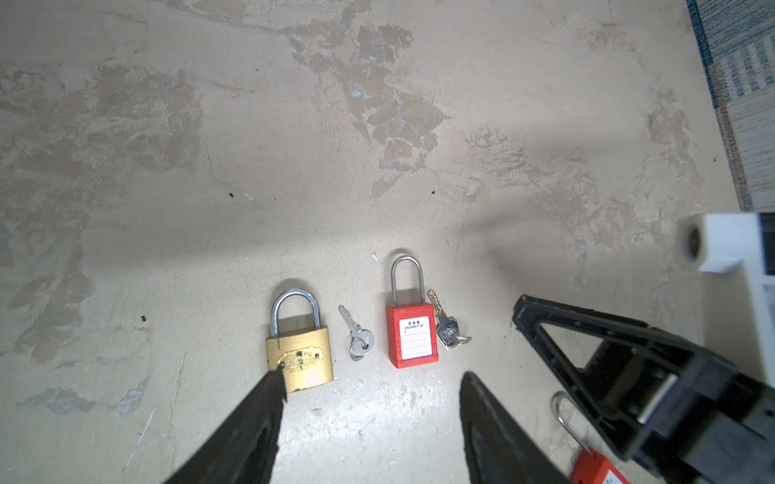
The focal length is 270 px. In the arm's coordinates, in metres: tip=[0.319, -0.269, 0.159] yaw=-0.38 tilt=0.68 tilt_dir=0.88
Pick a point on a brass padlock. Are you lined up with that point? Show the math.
Brass padlock: pixel (300, 360)
Where the gripper would land if lowered vertically: (329, 331)
Error right in the image ≈ -0.022 m
Error up in the image ≈ -0.017 m
Image right, in the arm's axes = (cos(yaw), sin(yaw)) = (cos(-0.38), sin(-0.38)) = (0.929, -0.371)
Image up, in the arm's axes = (-sin(yaw), cos(yaw)) = (0.371, 0.929)
Move = error right × image right + error up × image up = -0.022 × (0.929, -0.371) + (-0.017) × (0.371, 0.929) = (-0.027, -0.008) m
Target = tip + move = (0.319, -0.269) + (-0.027, -0.008) = (0.292, -0.277) m
Distance to move = √((-0.027)² + (-0.008)²) = 0.028 m
Lined up (within 0.02 m)? 0.028 ≥ 0.02, so no
